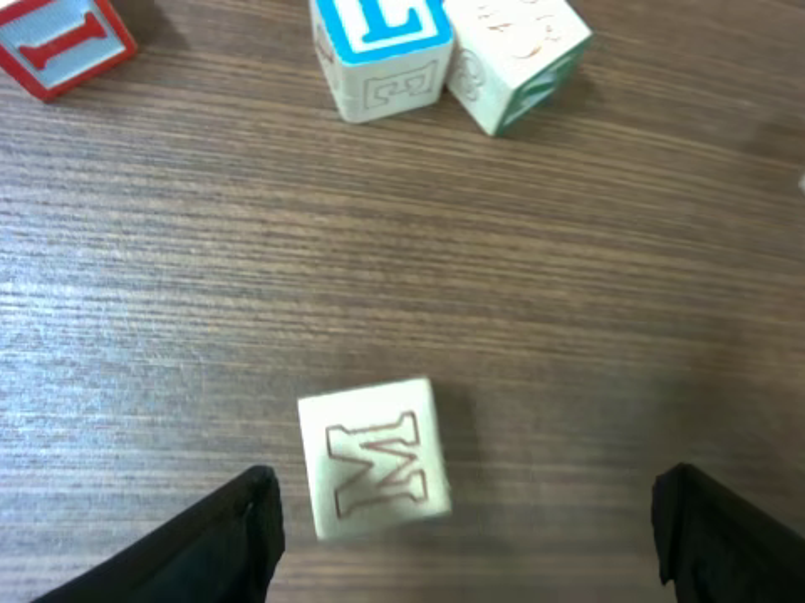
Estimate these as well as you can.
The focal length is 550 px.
Shifting the gripper to the camera's left: is that moving closer to the pale block at <57, 41>?
Yes.
Where should a text box go to avoid covering the pale block at <57, 41>, right or left?
Right.
